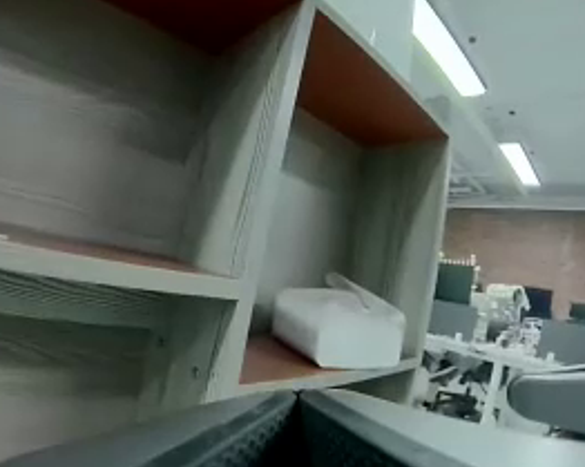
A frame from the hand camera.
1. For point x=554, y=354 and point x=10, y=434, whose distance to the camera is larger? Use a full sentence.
Comparing how far point x=554, y=354 and point x=10, y=434 are from the camera, the farther is point x=554, y=354.
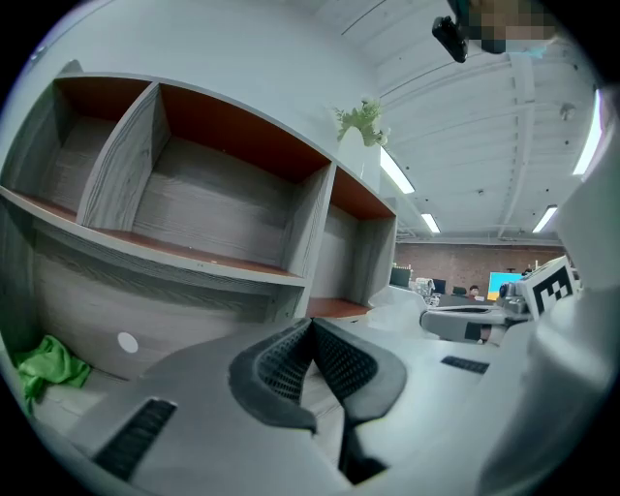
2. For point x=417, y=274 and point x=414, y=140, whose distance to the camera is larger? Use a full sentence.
Comparing how far point x=417, y=274 and point x=414, y=140 are from the camera, the farther is point x=417, y=274.
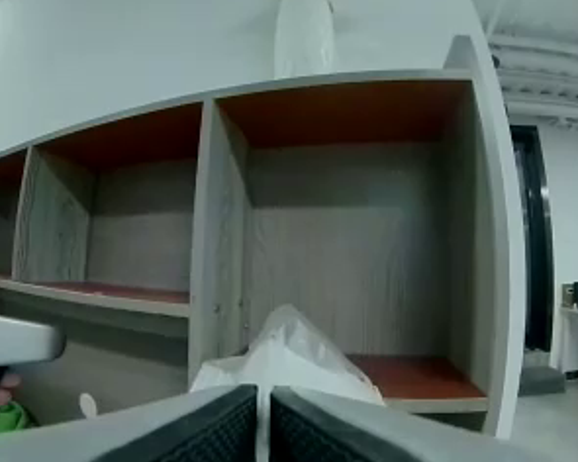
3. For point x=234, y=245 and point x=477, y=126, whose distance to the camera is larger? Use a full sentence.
Comparing how far point x=234, y=245 and point x=477, y=126 are from the camera, the farther is point x=234, y=245.
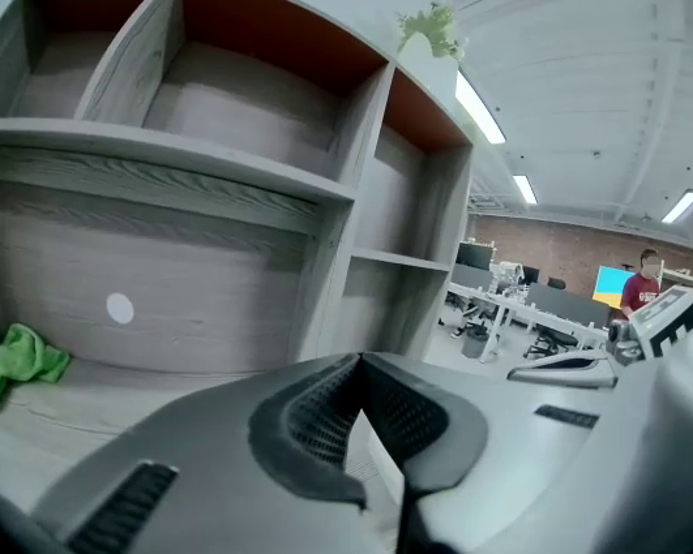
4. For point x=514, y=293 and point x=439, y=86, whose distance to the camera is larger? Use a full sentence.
Comparing how far point x=514, y=293 and point x=439, y=86 are from the camera, the farther is point x=514, y=293.
